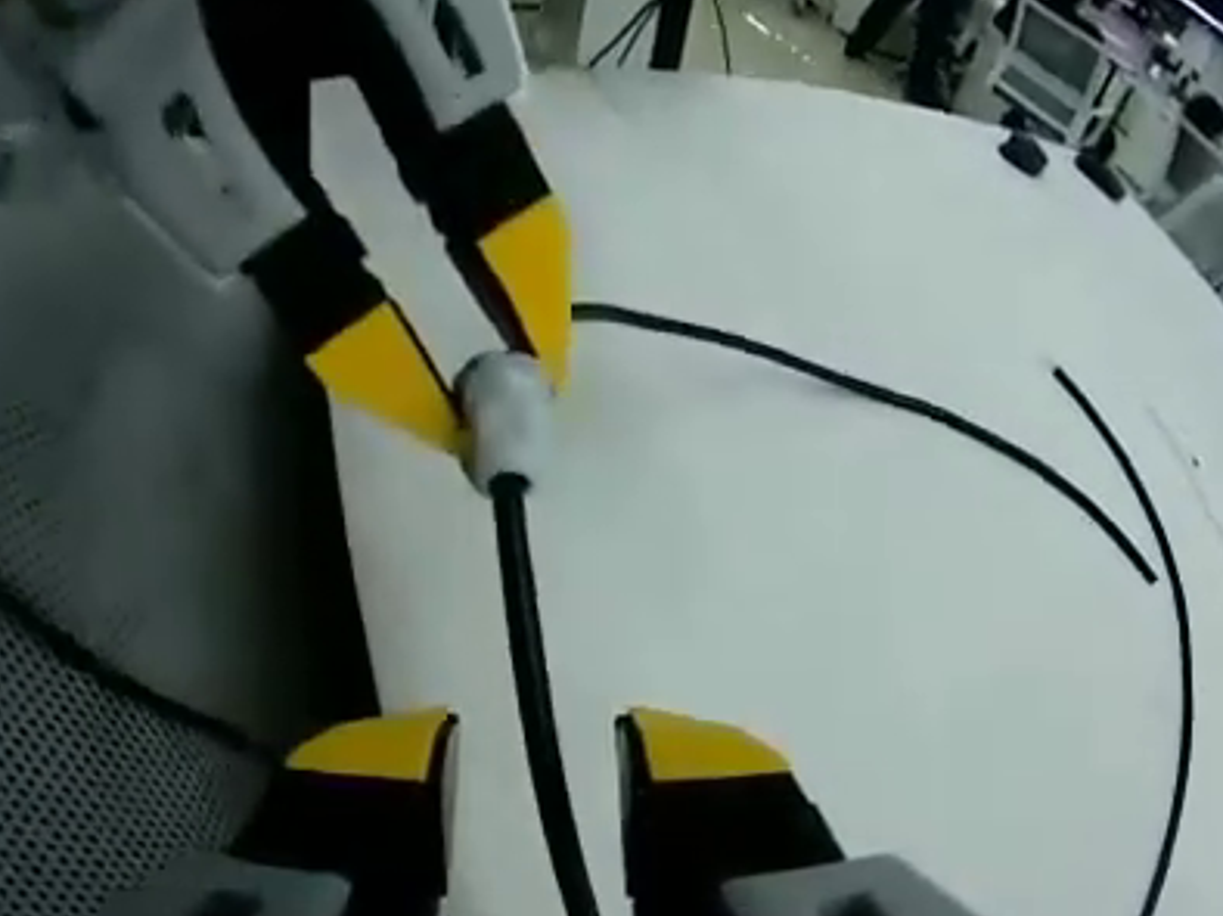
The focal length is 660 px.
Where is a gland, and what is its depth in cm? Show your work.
Location: (501, 420)
Opposite edges: (465, 425), (551, 413)
Apparent size = √((551 - 465)² + (425 - 413)²) = 87 px
Physical size ≈ 1.8 cm
Distance from the camera = focal length · physical size / apparent size = 660 · 1.8 / 87 = 13.7 cm
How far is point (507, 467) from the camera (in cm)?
12.9
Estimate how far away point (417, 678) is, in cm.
20.6
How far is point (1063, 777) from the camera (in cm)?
19.3
